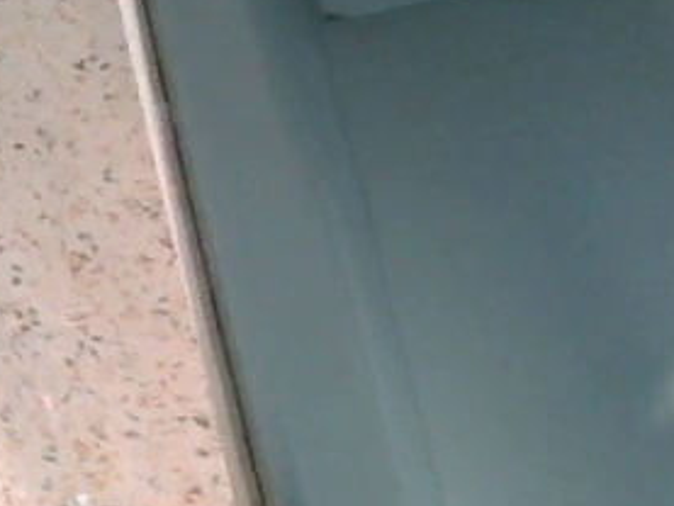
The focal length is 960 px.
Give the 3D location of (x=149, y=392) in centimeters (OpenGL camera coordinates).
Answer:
(-5.0, -3.7, -25.2)

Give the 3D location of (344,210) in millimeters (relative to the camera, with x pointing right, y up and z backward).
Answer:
(1, 11, -235)

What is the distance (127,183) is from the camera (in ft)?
0.83

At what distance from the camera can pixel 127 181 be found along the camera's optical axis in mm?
254

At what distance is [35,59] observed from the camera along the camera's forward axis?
0.840 ft

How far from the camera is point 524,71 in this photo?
247 millimetres

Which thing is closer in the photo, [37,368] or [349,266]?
[349,266]

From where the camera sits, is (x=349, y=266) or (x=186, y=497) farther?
(x=186, y=497)

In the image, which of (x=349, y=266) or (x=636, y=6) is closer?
(x=349, y=266)

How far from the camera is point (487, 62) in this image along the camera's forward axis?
0.25m

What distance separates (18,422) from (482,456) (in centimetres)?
12.2

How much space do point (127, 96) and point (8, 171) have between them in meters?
0.04

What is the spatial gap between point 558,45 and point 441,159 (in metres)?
0.04

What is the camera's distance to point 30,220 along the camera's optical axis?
0.25 m

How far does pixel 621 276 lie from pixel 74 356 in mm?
144

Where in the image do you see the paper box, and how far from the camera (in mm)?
[616, 295], 246 mm

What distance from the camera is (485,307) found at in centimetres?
24.5

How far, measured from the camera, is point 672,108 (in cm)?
24.8
